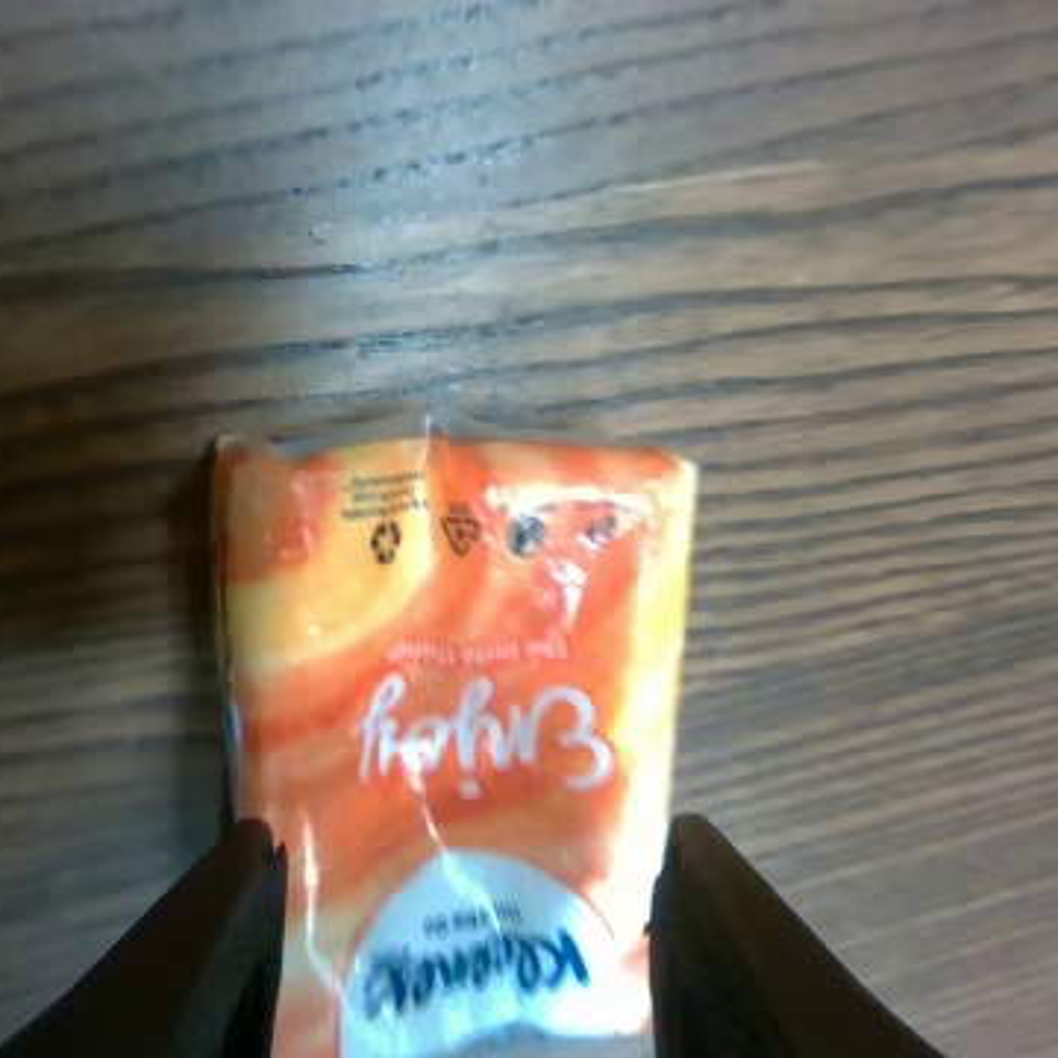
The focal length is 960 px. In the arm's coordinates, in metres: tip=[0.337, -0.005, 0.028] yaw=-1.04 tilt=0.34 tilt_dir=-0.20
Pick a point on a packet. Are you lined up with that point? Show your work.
Packet: at (465, 894)
Where the gripper would land: (421, 815)
Error right in the image ~ 0.005 m
Error up in the image ~ -0.010 m
Image right, in the arm's axes = (cos(yaw), sin(yaw)) = (cos(-1.04), sin(-1.04)) = (0.506, -0.862)
Image up, in the arm's axes = (-sin(yaw), cos(yaw)) = (0.862, 0.506)
Move = error right * image right + error up * image up = 0.005 * (0.506, -0.862) + (-0.010) * (0.862, 0.506) = (-0.006, -0.009) m
New position = tip + move = (0.337, -0.005) + (-0.006, -0.009) = (0.331, -0.014) m
Length of the move = sqrt((-0.006)**2 + (-0.009)**2) = 0.011 m
Lined up (within 0.02 m)? 0.011 < 0.02, so yes
